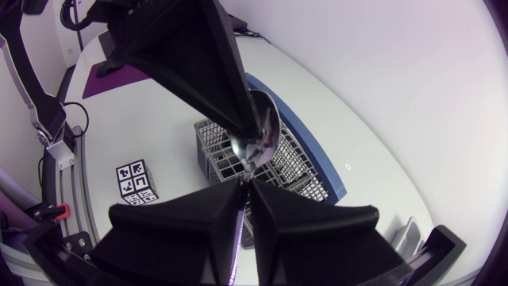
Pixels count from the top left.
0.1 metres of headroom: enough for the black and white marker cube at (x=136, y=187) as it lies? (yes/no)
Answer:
yes
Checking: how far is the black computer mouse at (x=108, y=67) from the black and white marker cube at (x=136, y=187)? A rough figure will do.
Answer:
Just about 0.52 metres.
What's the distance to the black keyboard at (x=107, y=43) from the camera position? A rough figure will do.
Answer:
Close to 0.64 metres.
